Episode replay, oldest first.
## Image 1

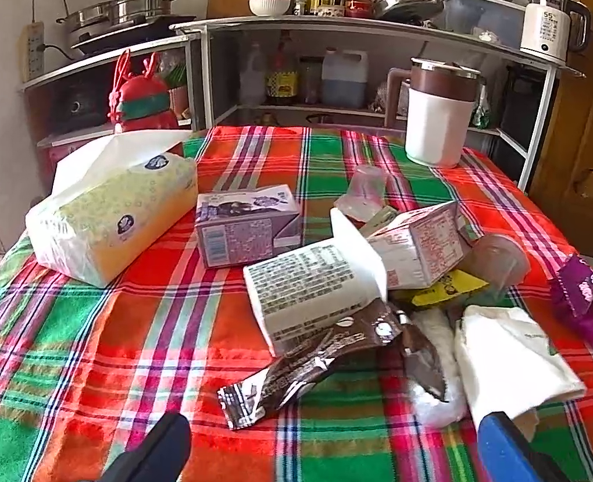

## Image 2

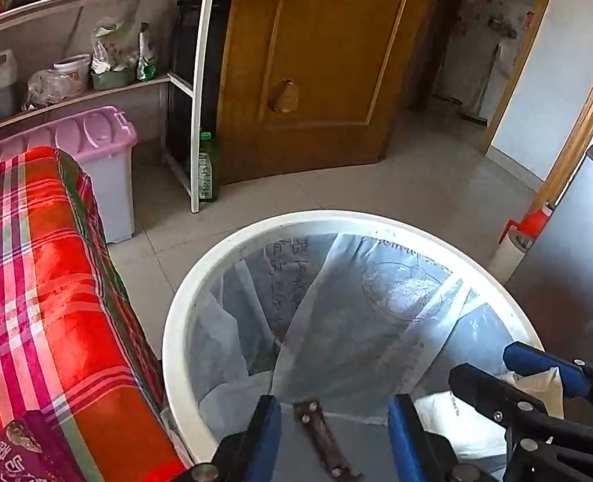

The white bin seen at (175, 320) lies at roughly 18 centimetres from the camera.
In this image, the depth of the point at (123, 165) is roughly 81 centimetres.
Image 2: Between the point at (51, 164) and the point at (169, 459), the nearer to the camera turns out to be the point at (169, 459).
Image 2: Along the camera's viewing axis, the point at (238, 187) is 128 centimetres out.
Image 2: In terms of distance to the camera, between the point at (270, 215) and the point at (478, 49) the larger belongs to the point at (478, 49).
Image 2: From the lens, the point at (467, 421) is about 14 centimetres away.
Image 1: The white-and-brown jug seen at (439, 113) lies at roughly 39 centimetres from the camera.
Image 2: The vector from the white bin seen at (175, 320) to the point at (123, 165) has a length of 77 centimetres.
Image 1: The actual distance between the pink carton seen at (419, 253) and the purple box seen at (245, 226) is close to 11 centimetres.
